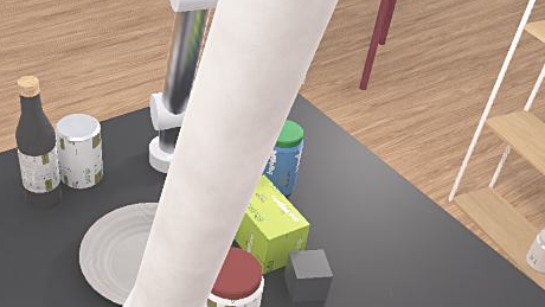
Prompt: the depth at the can at [79, 151], in cm? Tell me briefly.
Response: Depth: 107.2 cm.

Prompt: Ranking the jar at [233, 306] and the block at [308, 275] by distance from the camera, which comes out farther? Tell me briefly.
Response: The block, I'd say.

Prompt: Length of the straight line joining the can at [79, 151] and the jar at [233, 306], in cm? Answer in a sentence.
Response: That's roughly 40.9 cm.

Prompt: What depth does the camera see the surface at [27, 184] at, in cm? Tell me briefly.
Response: Roughly 104.3 cm.

Prompt: What's farther from the viewpoint: the surface at [406, 134] or the surface at [98, 269]? Tell me briefly.
Response: The surface at [406, 134].

Prompt: Along the viewing direction, how far away is the surface at [500, 202], in cm? Tell me briefly.
Response: 224.2 cm.

Prompt: Is the surface at [282, 191] in excess of 61 cm from the lens?
Response: yep

